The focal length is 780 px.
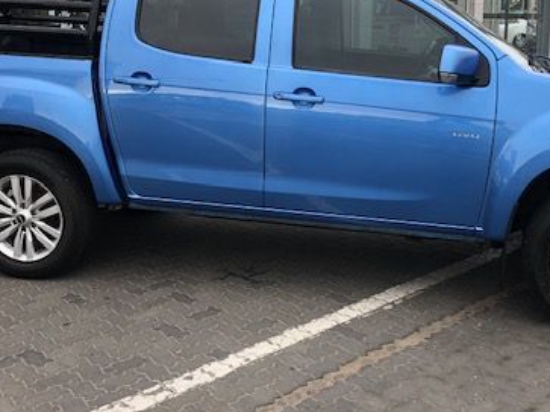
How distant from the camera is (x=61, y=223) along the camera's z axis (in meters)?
4.82

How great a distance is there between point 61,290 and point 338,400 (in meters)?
2.09

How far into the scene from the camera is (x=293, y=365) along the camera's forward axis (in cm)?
383

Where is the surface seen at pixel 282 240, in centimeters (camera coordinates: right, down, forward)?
(6, 25, 579)

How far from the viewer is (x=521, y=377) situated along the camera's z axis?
3.72 m

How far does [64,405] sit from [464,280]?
2.67 meters

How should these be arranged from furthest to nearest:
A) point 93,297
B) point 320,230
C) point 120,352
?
point 320,230 → point 93,297 → point 120,352

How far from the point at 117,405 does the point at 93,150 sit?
172 cm

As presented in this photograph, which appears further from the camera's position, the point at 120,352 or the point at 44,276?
the point at 44,276

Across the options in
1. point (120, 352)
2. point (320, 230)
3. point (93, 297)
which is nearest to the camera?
point (120, 352)

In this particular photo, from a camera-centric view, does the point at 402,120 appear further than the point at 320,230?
No

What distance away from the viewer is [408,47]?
428cm

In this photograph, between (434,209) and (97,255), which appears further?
(97,255)

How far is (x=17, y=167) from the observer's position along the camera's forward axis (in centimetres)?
478

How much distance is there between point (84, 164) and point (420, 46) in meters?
2.07

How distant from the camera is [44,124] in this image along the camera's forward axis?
4.63 m

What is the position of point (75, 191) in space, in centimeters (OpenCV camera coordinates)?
(-121, -9, 476)

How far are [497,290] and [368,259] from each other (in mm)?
922

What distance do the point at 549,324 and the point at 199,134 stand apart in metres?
2.24

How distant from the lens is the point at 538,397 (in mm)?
3529

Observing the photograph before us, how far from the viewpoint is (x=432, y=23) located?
4254 mm

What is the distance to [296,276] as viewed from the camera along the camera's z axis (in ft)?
16.6

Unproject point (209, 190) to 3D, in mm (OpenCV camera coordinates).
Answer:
(-382, -94, 4613)
